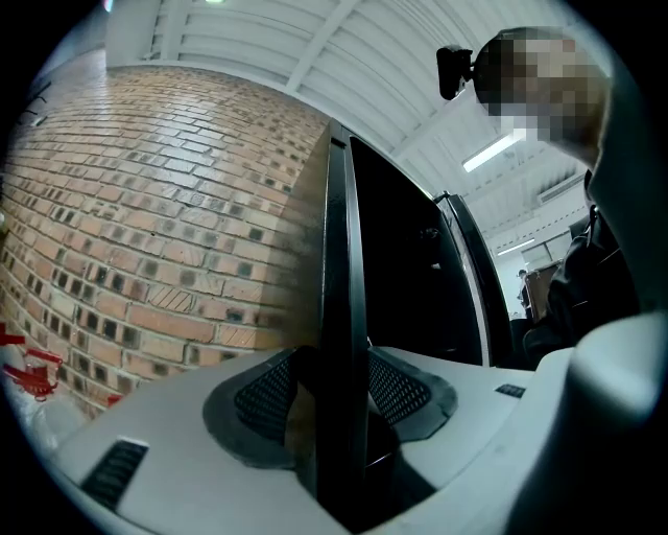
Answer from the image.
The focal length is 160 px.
The distance from the camera to the spot at (214,212) minus the distance to the spot at (351,284) comes out to 11 inches.
The additional distance from the camera to the spot at (252,240), beyond the spot at (354,205), is 11 inches.
Measured in 3D, the distance from the spot at (252,240) to the spot at (325,227) is 15 inches.
Along the optical axis, the spot at (450,165) lies beyond the spot at (361,333) by 68 inches.
From the viewpoint of this photo, the spot at (325,227) is 5 inches away.
